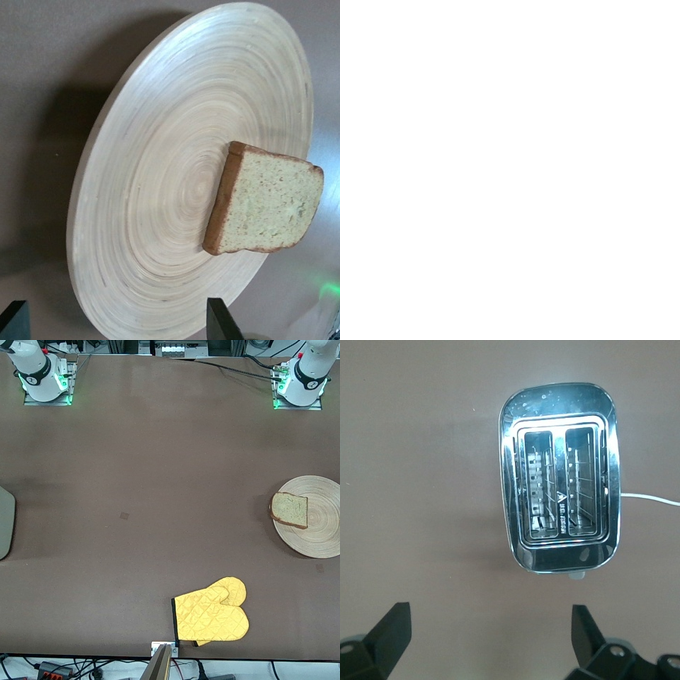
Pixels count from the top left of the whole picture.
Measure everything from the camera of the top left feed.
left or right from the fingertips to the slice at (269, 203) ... right
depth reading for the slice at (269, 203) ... 0.32 m
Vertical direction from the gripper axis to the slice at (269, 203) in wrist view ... up
